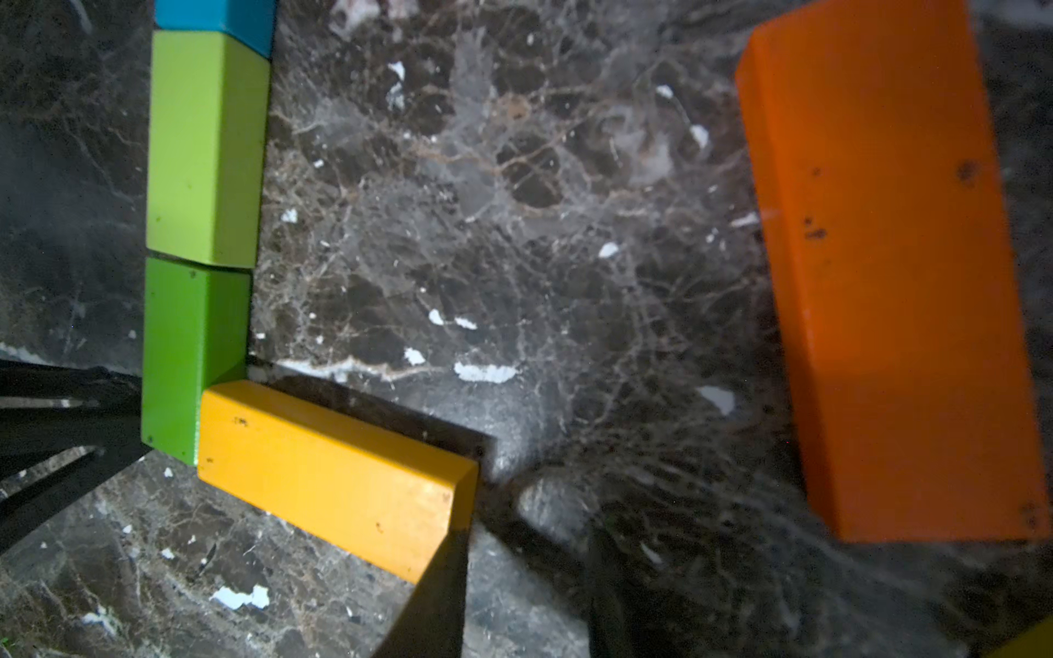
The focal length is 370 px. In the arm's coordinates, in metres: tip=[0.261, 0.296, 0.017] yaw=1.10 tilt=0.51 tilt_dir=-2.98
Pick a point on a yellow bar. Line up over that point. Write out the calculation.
Yellow bar: at (337, 478)
Where the gripper would land: (531, 534)
Gap right in the image ≈ -0.051 m
Gap up in the image ≈ 0.014 m
Image right, in the arm's axes = (cos(yaw), sin(yaw)) = (cos(1.10), sin(1.10)) = (0.454, 0.891)
Image up, in the arm's axes = (-sin(yaw), cos(yaw)) = (-0.891, 0.454)
Move = gap right · image right + gap up · image up = -0.051 · (0.454, 0.891) + 0.014 · (-0.891, 0.454) = (-0.036, -0.039) m
Target = tip + move = (0.261, 0.296) + (-0.036, -0.039) = (0.225, 0.257) m
Distance to move = √((-0.036)² + (-0.039)²) = 0.053 m
Lined up already (within 0.02 m)? 0.053 ≥ 0.02, so no
